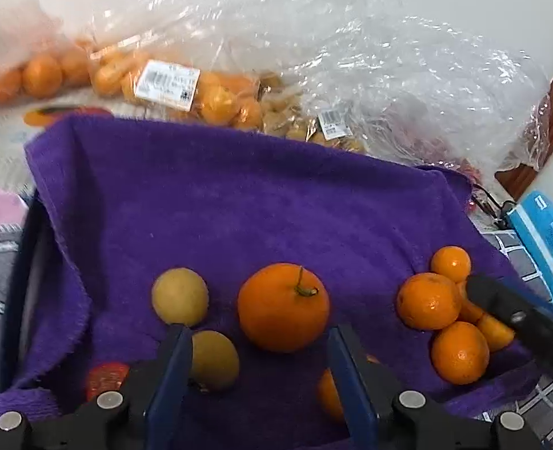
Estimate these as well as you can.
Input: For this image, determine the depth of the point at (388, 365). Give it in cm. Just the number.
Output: 18
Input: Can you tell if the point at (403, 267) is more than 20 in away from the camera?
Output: No.
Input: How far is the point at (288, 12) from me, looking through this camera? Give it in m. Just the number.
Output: 0.30
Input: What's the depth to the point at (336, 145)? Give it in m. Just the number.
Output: 0.32
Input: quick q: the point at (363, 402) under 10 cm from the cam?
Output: Yes.
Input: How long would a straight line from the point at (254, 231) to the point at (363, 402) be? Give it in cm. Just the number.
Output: 16
